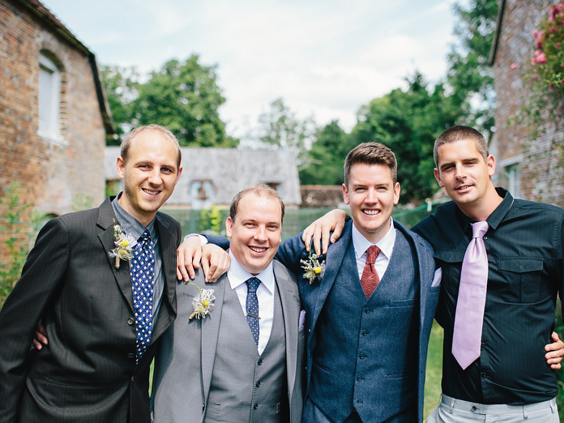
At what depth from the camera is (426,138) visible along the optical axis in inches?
969

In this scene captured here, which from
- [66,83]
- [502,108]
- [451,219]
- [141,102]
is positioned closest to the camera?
[451,219]

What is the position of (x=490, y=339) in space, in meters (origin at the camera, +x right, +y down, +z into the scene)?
(1.04, 0.64, 2.21)

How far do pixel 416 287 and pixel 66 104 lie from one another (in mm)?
10677

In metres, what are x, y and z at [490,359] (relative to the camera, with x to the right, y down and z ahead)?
(1.03, 0.73, 2.20)

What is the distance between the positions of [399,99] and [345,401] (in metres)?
25.6

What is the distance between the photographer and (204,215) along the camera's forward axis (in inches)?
455

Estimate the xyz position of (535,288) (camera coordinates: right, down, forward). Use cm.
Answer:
(127, 39, 222)

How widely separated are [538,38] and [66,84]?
32.1 feet

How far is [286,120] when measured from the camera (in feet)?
215

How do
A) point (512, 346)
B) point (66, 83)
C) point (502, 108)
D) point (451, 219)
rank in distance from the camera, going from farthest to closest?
point (66, 83) > point (502, 108) > point (451, 219) > point (512, 346)

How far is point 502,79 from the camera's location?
29.4 feet

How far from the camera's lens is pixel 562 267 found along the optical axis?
7.27 feet

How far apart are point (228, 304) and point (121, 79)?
4494cm

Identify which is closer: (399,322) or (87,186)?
(399,322)

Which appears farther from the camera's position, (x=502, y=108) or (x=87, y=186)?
(x=87, y=186)

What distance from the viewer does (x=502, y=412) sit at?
2.18 metres

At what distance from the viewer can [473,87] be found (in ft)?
93.9

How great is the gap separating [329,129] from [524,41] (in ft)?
170

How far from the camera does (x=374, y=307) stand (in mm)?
2369

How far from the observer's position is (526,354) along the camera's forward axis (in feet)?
7.08

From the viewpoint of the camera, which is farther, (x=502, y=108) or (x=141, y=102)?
(x=141, y=102)

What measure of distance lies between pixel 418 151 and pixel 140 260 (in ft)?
79.6
